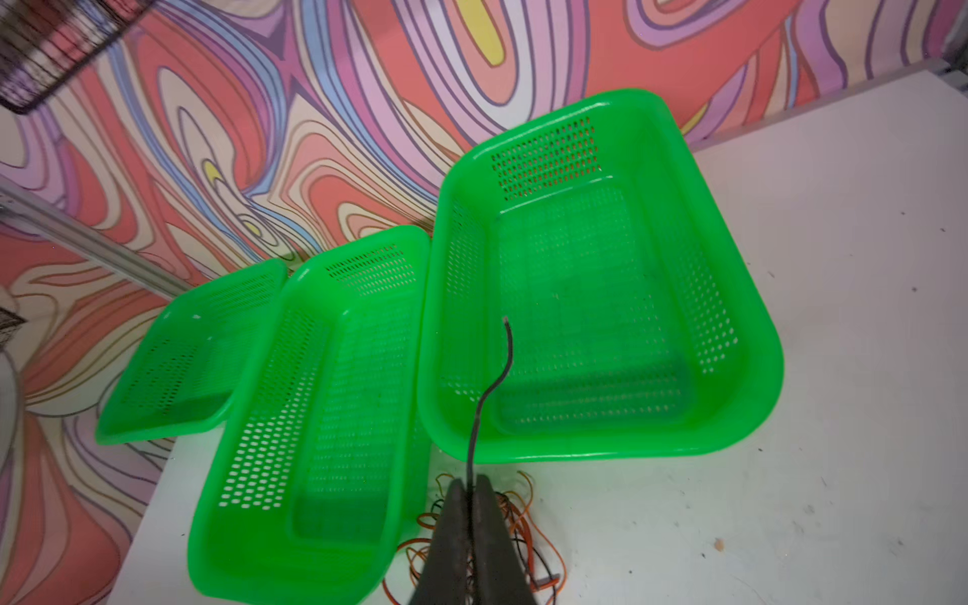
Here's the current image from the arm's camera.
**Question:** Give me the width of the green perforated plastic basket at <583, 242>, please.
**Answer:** 27.3 centimeters

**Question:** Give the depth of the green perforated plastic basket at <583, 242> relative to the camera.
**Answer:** 42.1 centimeters

